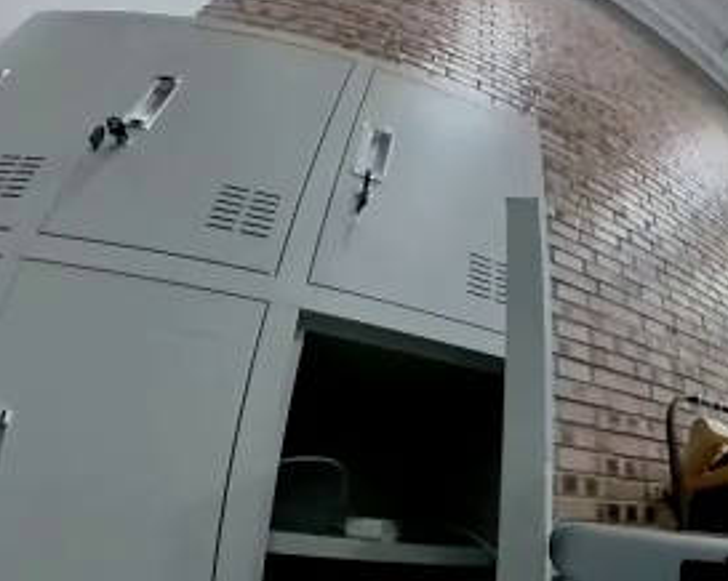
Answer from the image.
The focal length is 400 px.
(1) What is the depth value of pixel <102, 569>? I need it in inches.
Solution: about 9.8 in
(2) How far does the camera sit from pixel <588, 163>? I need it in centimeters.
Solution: about 144.7 cm
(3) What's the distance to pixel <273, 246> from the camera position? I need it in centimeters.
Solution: about 43.5 cm
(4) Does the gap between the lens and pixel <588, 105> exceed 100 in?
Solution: nope
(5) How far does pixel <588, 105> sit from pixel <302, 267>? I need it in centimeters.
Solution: about 185.9 cm
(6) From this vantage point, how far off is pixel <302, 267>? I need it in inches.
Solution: about 16.9 in
